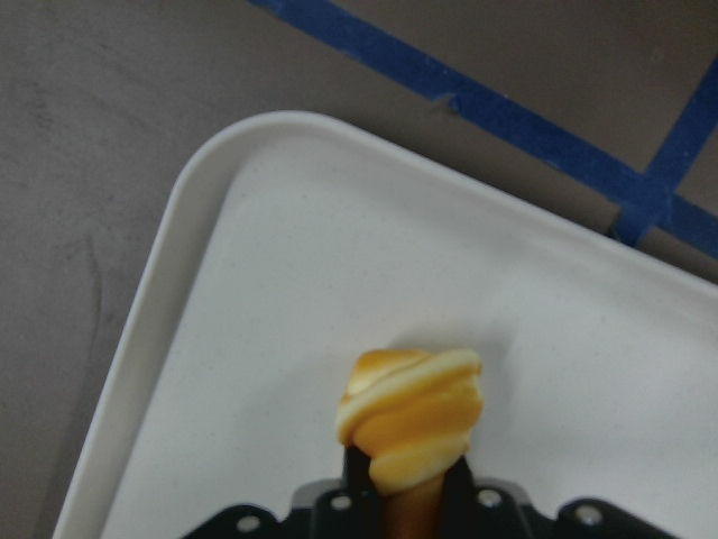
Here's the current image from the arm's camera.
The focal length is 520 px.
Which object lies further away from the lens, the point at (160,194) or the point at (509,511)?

The point at (160,194)

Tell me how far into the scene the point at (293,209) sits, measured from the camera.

14.6 centimetres

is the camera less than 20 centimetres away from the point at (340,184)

Yes

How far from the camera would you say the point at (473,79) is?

13.9 centimetres

